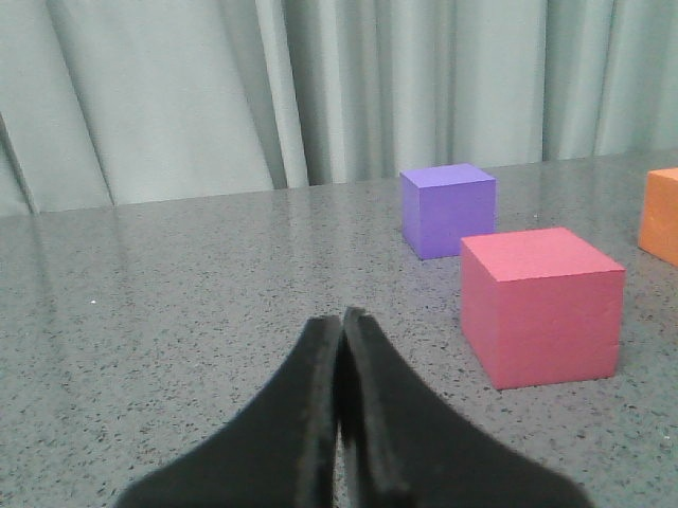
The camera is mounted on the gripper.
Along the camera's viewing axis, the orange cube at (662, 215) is 369 millimetres out.
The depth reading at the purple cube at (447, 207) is 398 millimetres.
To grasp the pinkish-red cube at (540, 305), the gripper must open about 83 millimetres.
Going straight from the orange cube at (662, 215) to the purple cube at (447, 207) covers 148 millimetres.
